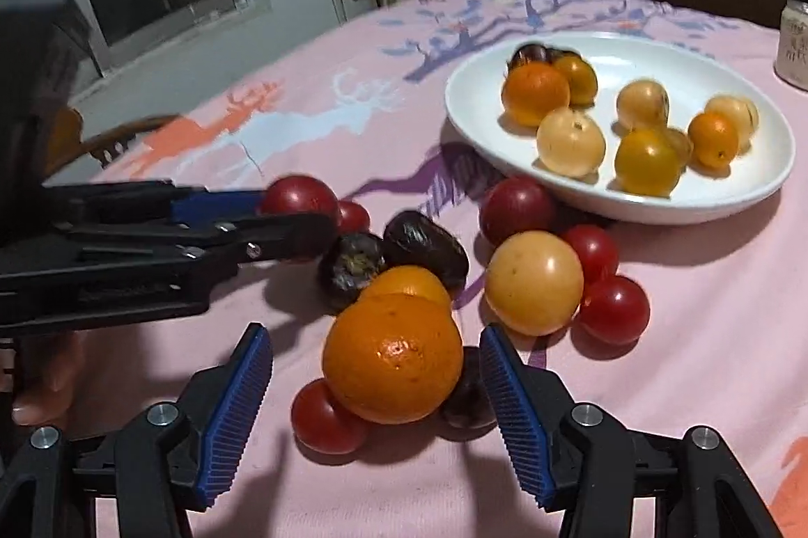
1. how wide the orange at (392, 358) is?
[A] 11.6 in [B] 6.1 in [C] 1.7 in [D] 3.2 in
C
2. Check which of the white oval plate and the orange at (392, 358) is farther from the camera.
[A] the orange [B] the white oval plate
B
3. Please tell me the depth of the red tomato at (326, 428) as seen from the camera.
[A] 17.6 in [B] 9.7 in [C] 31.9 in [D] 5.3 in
D
